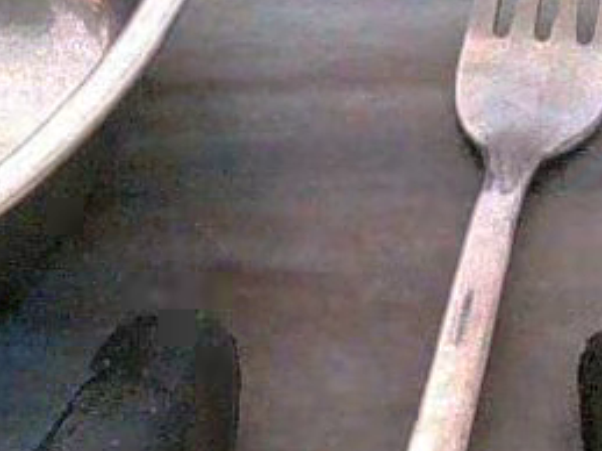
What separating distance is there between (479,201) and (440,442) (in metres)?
0.04

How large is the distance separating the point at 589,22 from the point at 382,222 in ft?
0.16

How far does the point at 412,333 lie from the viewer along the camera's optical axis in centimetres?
10.6

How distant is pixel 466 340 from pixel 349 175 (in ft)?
0.11

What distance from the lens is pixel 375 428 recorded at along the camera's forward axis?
98 mm

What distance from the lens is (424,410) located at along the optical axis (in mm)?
98

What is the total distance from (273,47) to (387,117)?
0.03 metres

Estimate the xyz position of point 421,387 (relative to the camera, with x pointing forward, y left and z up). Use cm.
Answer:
(10.1, -1.3, -1.8)

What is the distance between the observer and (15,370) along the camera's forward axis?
110mm

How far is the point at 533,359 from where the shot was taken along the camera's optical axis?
0.333ft

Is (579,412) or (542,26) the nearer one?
(579,412)

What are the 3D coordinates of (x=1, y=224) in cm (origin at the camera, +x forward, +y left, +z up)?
(9.8, 3.0, 0.0)

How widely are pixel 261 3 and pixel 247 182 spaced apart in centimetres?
4.1

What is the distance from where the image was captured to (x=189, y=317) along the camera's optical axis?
0.11 meters

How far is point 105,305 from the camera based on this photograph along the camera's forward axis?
11.6cm

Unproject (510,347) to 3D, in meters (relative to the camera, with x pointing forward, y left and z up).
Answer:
(0.103, -0.023, -0.014)

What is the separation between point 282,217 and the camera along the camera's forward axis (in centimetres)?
12.2

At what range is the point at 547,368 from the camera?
0.10m
